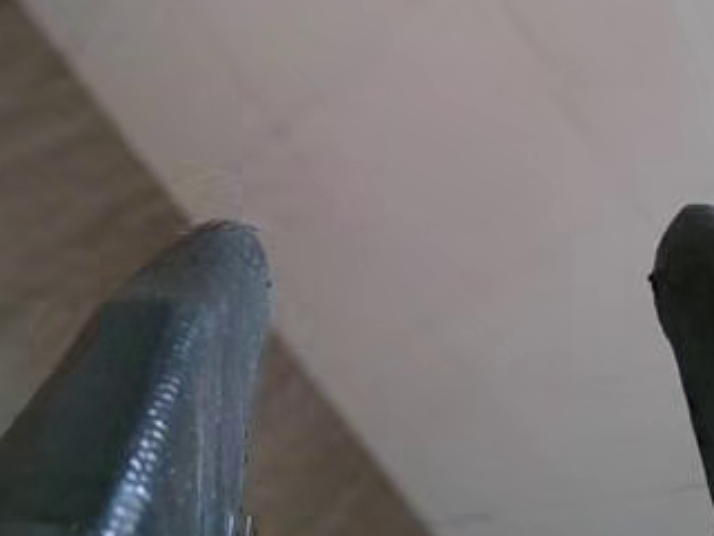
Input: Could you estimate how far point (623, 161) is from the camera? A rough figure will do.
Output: 53 centimetres
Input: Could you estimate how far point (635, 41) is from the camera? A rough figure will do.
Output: 48 centimetres
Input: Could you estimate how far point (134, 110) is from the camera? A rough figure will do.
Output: 86 centimetres
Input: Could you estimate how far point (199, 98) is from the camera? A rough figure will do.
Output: 79 centimetres
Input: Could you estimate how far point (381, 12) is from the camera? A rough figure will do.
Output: 59 centimetres
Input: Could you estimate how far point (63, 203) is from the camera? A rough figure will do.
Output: 84 centimetres
